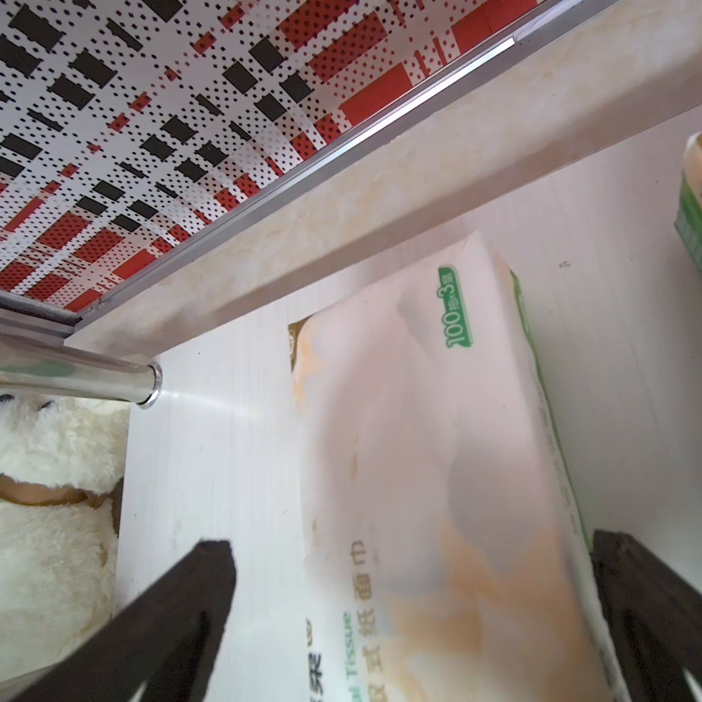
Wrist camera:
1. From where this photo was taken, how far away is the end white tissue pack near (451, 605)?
It's about 99 millimeters away.
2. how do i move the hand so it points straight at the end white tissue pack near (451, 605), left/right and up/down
The move is 10 millimeters right and 11 millimeters down.
